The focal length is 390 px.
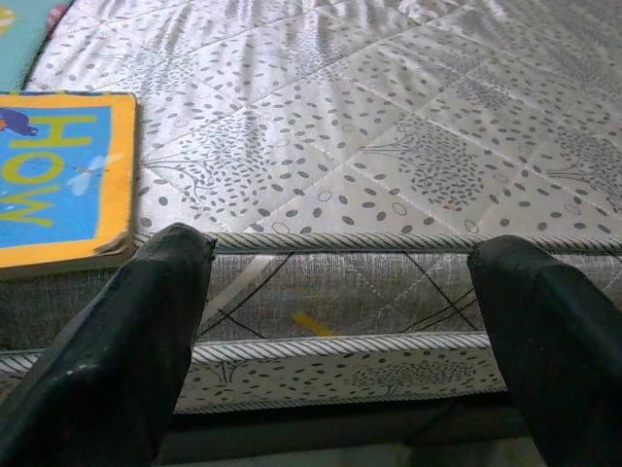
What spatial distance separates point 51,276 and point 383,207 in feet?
0.64

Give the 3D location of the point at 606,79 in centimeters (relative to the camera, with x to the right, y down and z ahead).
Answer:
(32.4, -16.5, 43.4)

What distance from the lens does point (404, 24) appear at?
1.529 feet

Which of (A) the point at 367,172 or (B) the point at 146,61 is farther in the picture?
(B) the point at 146,61

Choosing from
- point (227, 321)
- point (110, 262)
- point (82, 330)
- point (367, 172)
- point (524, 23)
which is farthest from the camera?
point (524, 23)

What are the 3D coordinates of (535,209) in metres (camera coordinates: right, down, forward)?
(0.156, -0.014, 0.276)

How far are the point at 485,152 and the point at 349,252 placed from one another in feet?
0.52

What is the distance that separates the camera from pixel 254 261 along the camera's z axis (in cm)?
22.6

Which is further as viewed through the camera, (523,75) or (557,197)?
(523,75)

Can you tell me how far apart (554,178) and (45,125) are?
0.37 meters

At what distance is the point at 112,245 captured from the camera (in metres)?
0.21

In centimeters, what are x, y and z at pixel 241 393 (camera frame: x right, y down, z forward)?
(-5.7, 13.1, 31.5)

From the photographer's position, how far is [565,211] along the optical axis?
0.28 meters

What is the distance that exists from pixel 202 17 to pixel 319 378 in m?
0.38

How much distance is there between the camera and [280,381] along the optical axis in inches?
11.87

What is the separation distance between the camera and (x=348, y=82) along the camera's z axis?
36.0cm

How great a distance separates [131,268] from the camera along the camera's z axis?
71 mm

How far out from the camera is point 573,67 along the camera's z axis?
1.456 feet

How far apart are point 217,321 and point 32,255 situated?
0.10 meters

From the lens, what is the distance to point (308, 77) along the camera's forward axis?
359mm

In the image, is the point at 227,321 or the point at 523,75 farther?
the point at 523,75

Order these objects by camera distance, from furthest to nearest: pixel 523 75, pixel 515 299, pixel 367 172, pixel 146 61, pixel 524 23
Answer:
pixel 524 23 > pixel 523 75 > pixel 146 61 > pixel 367 172 > pixel 515 299

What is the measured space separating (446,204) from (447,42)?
0.27 metres
